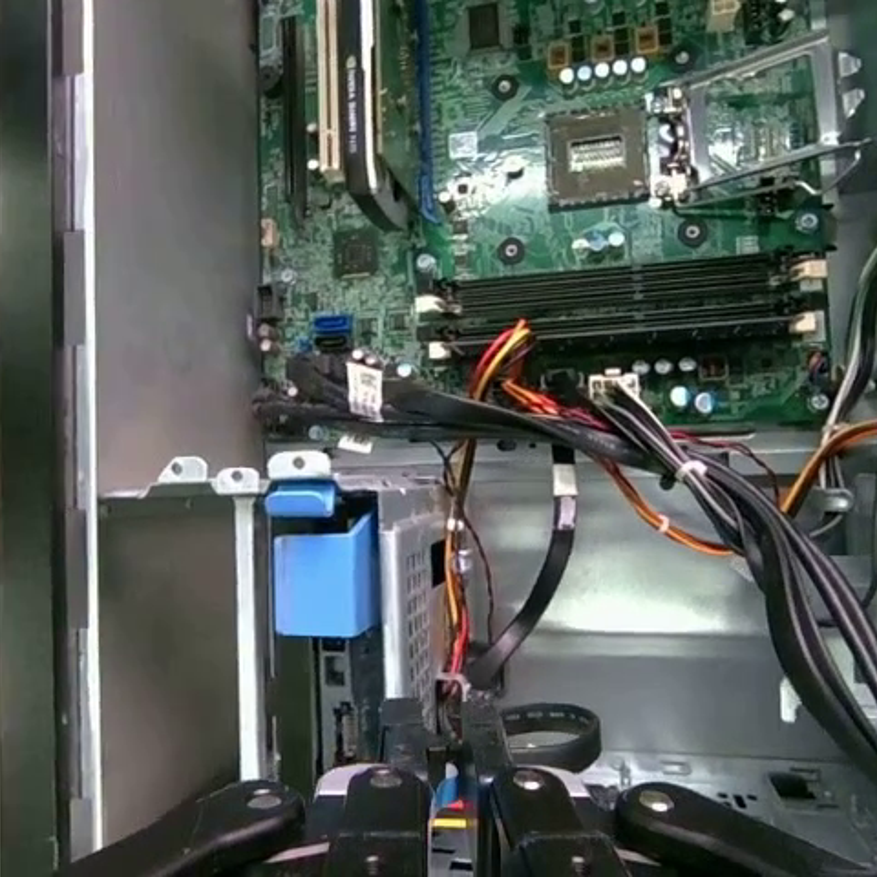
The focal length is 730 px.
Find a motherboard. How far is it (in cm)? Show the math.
Position in the image: (585, 169)
Edge pixels: (262, 215), (828, 215)
Apparent size = 828 - 262 = 566 px
Actual size ≈ 24.5 cm
Depth = focal length * actual size / apparent size = 730 * 24.5 / 566 = 31.6 cm
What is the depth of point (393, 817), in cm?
10.0
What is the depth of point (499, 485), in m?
0.33
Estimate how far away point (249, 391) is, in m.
0.33
